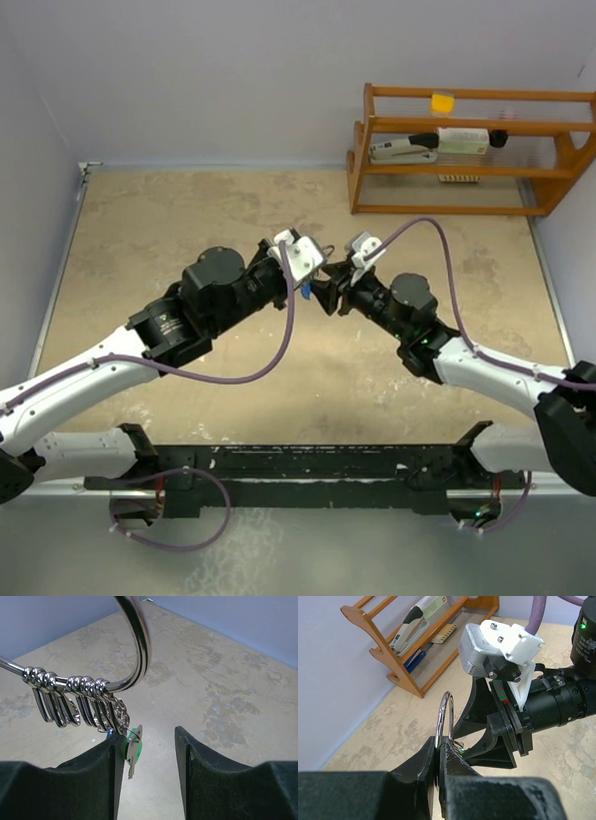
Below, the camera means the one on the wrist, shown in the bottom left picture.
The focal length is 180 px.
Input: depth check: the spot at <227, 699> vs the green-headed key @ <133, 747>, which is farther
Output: spot at <227, 699>
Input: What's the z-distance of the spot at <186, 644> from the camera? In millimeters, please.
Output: 541
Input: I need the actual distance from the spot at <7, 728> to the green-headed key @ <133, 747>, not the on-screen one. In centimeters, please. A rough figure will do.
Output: 40
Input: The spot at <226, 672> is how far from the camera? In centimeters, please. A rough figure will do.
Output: 46
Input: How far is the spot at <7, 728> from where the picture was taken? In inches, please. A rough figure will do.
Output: 16
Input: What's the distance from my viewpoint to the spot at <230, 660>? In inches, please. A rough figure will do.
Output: 19
